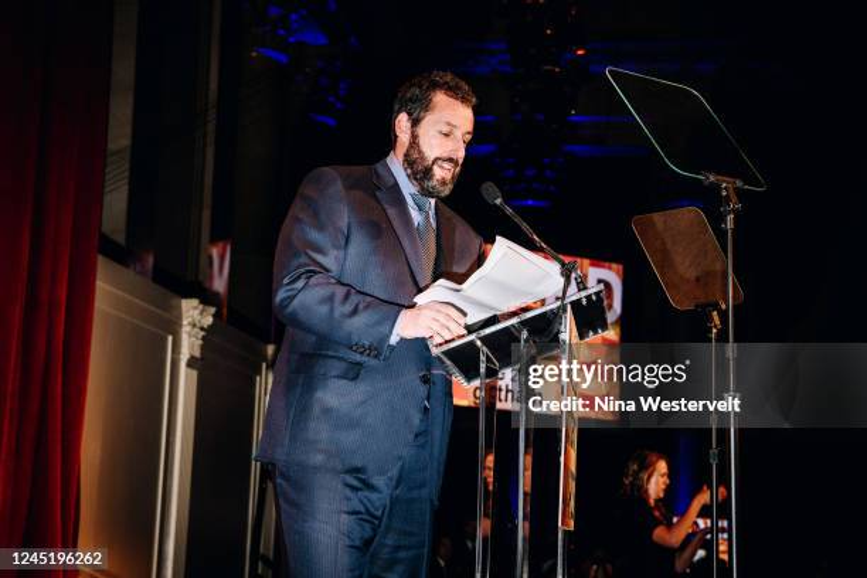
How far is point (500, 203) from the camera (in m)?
2.127
